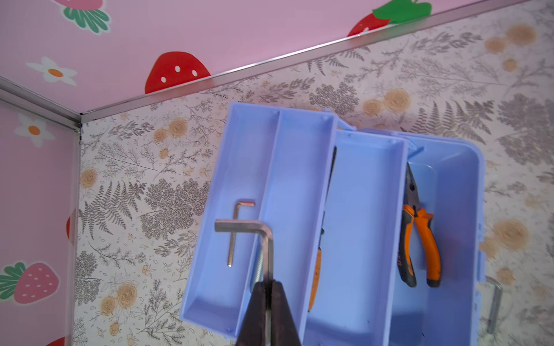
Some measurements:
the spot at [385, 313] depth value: 0.20 m
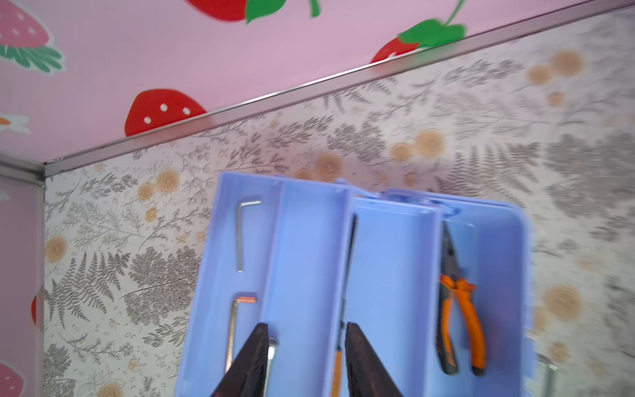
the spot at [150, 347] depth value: 0.32 m
